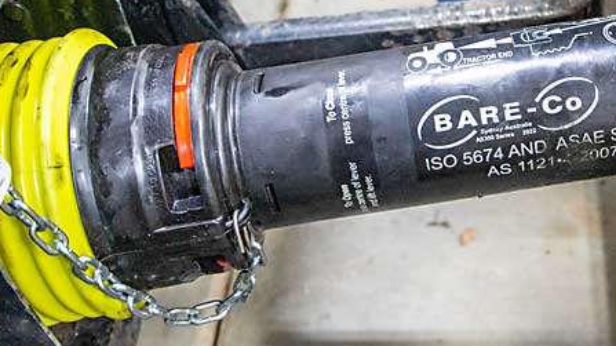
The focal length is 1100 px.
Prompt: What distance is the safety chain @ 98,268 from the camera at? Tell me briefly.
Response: 65 cm.

